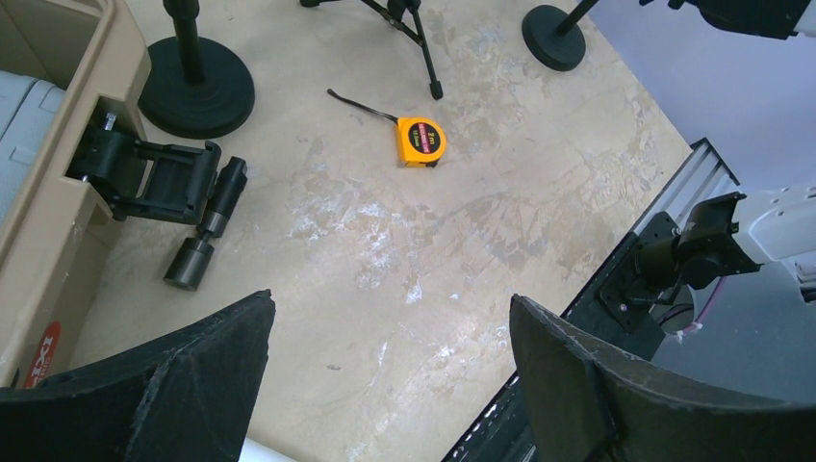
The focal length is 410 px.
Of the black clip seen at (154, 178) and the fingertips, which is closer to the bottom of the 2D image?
the fingertips
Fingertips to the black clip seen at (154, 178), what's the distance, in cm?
20.2
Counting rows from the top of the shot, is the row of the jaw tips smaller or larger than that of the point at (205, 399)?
smaller
